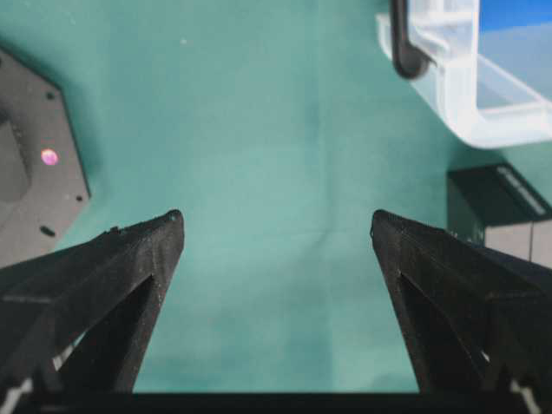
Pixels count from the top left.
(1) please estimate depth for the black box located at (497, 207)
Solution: ~0.394 m
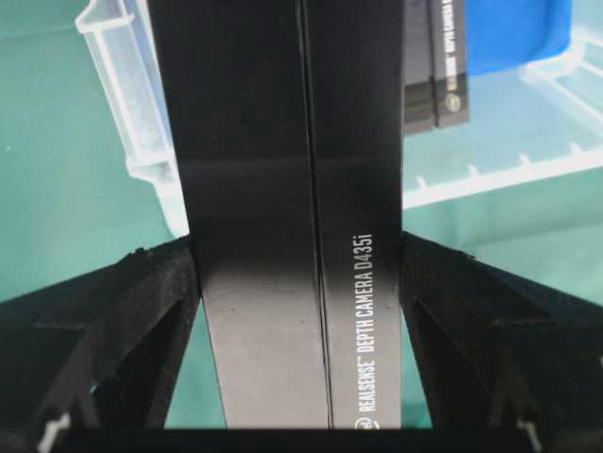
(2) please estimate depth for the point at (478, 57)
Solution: ~0.453 m
